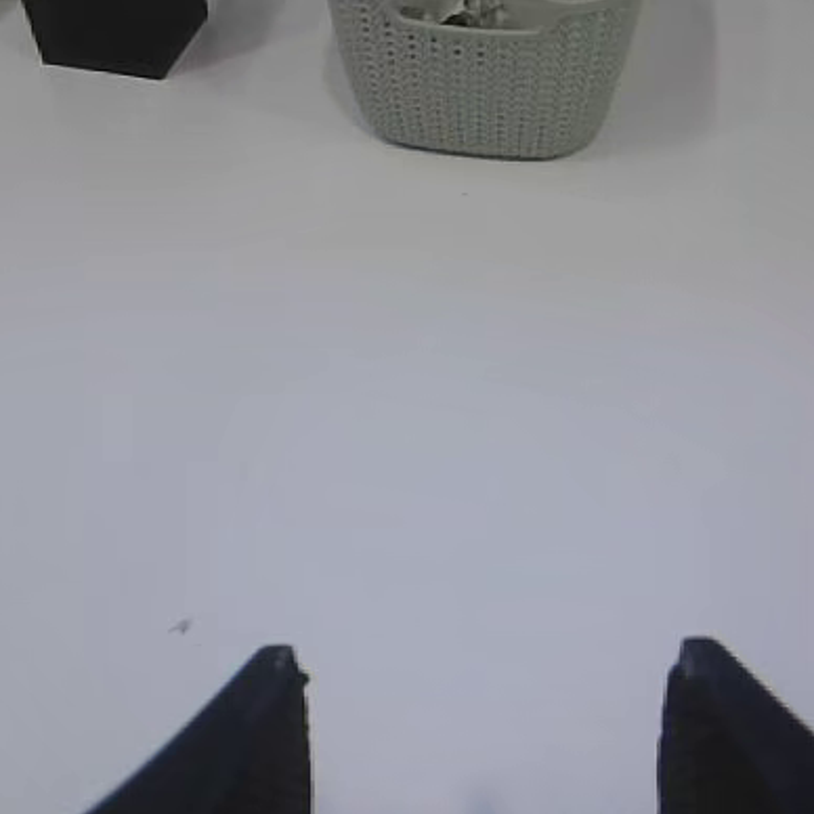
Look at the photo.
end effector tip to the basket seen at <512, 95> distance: 42.1 cm.
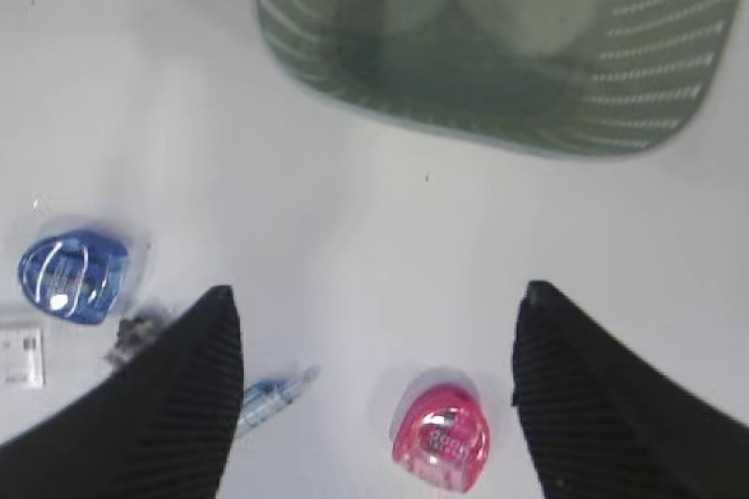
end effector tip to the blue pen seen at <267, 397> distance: 17.6 cm.
